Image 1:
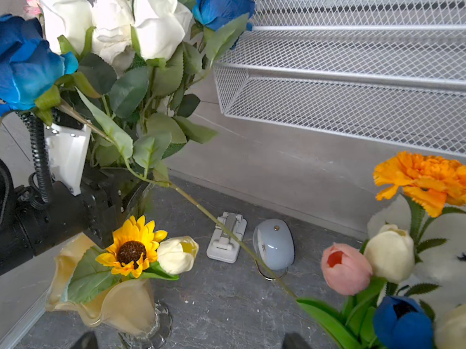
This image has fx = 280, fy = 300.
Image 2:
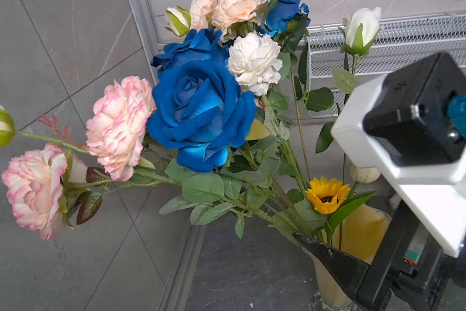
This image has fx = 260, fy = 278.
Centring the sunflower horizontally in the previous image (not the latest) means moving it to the right.
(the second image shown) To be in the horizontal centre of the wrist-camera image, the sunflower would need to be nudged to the left.
